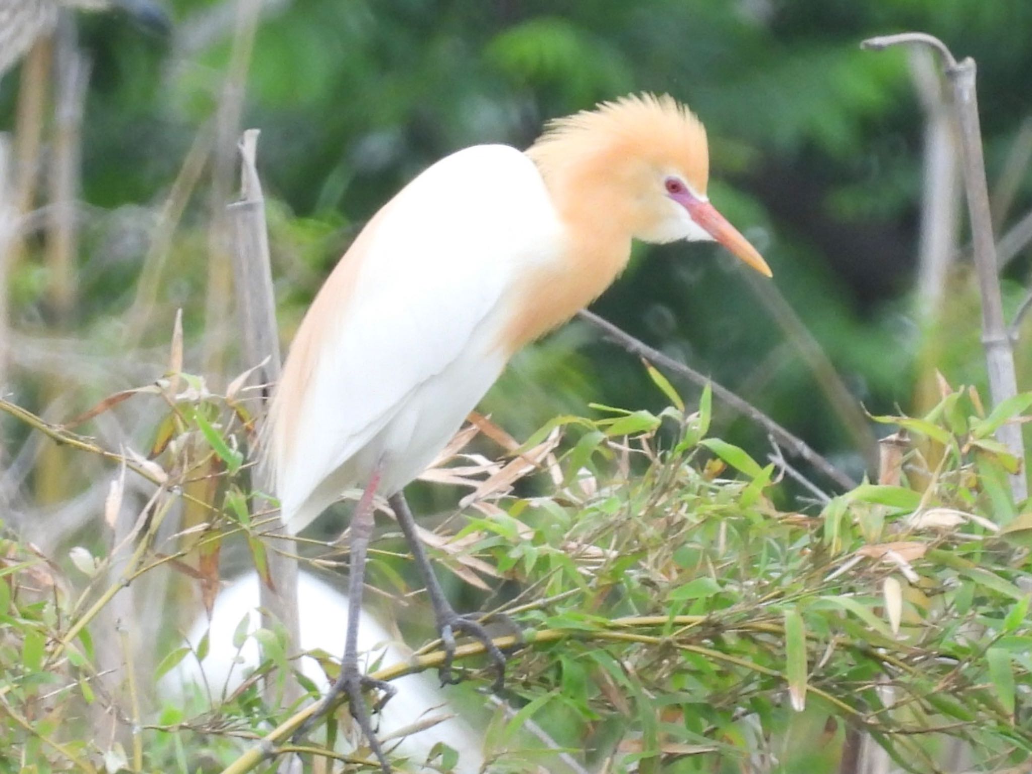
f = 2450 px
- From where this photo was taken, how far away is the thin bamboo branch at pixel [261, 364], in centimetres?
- 126.3 centimetres
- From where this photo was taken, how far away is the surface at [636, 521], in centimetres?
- 118.7 centimetres
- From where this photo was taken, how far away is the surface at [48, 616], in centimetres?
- 118.4 centimetres
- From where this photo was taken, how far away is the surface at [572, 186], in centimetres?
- 138.9 centimetres
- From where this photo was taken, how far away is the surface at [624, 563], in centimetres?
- 118.6 centimetres
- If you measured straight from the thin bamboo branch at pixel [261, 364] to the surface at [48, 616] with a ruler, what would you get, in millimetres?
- 174 millimetres
